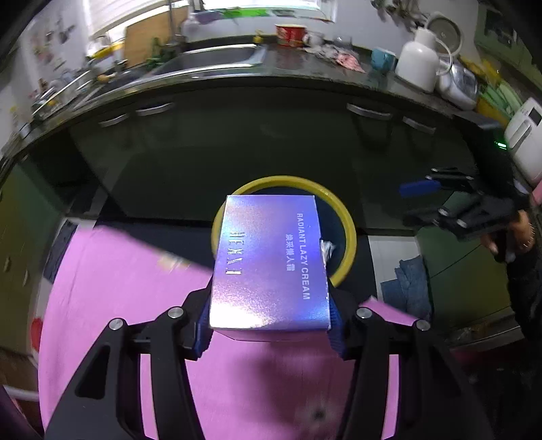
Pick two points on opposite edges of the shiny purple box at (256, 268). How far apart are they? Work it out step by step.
Physical span ≈ 5.0 cm
Endpoints: (214, 268), (325, 268)
Apparent span = 325 - 214 = 111 px
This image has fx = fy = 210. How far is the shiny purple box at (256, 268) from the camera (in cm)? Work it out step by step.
Depth = focal length × physical span / apparent span = 210 × 5.0 / 111 = 9.5 cm
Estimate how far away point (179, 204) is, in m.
0.92
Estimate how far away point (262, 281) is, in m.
0.09
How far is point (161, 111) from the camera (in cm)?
48.8
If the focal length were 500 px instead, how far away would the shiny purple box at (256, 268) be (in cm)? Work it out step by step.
Depth = focal length × physical span / apparent span = 500 × 5.0 / 111 = 22.5 cm
